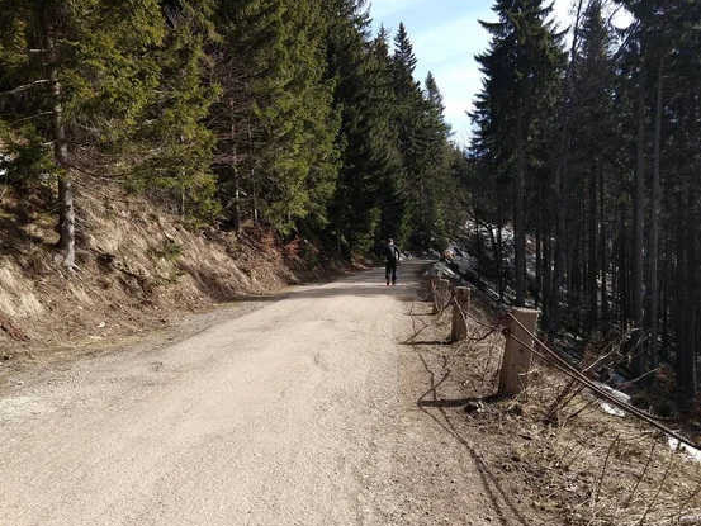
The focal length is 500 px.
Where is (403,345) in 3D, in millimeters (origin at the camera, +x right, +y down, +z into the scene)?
(943, 1464, 8982)

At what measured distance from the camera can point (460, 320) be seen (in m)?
9.43

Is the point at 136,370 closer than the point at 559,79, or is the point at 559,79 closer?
the point at 136,370

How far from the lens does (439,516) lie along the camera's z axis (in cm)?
347

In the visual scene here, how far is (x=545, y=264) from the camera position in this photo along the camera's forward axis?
34516 mm

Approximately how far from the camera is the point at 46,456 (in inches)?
158

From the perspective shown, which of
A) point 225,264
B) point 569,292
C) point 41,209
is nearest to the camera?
point 41,209

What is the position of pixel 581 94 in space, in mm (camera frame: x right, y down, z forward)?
(11308, -8275, 24923)

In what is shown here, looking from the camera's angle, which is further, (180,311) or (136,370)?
(180,311)

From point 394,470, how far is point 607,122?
96.0 feet

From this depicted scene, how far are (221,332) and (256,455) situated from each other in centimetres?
533

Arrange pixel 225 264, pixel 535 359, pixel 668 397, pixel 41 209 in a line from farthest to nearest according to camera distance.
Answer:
pixel 668 397 → pixel 225 264 → pixel 41 209 → pixel 535 359

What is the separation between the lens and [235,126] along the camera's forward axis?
17.3 meters

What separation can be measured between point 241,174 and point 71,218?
9537 mm

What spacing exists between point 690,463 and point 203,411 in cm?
512

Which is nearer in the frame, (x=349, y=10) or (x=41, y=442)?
(x=41, y=442)

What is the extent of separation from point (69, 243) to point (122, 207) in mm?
3511

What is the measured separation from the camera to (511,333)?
19.0 ft

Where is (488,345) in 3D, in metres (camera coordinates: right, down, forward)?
(2.34, 1.40, 8.60)

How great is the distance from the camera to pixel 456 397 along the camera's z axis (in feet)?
20.1

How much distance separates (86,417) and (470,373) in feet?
16.2

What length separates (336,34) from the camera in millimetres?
27628

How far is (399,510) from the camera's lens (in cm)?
352
